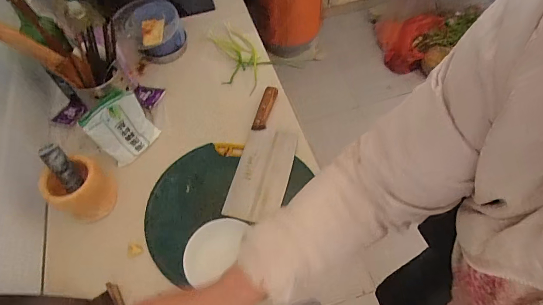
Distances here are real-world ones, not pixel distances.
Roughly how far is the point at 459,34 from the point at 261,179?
5.146 feet

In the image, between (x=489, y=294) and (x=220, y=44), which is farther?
(x=220, y=44)

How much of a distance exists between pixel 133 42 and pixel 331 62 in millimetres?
1133

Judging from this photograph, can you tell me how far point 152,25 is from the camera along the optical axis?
0.799 meters

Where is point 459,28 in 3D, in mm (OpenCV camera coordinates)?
(927, -610, 1743)

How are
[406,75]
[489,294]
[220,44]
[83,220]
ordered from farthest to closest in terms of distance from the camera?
[406,75]
[220,44]
[83,220]
[489,294]

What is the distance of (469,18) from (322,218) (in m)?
1.861

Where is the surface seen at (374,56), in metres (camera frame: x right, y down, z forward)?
(0.525, -0.492, 1.792)

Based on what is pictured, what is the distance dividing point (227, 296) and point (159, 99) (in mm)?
565

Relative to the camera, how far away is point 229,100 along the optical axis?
840mm

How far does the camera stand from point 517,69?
8.12 inches

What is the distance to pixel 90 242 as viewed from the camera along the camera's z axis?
0.631 metres

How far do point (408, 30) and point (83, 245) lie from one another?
5.394ft

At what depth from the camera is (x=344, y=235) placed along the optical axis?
0.361 m

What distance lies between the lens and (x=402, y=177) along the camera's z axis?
325 mm

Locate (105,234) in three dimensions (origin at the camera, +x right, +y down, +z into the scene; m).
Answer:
(-0.317, 0.157, 0.652)

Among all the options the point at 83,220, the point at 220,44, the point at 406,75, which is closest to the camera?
the point at 83,220

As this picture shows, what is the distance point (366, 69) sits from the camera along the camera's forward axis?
175.9cm

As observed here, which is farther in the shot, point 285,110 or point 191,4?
point 191,4

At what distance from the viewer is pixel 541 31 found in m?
0.194

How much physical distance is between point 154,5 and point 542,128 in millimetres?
863

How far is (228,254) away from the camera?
1.774 ft

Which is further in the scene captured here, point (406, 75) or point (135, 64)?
point (406, 75)
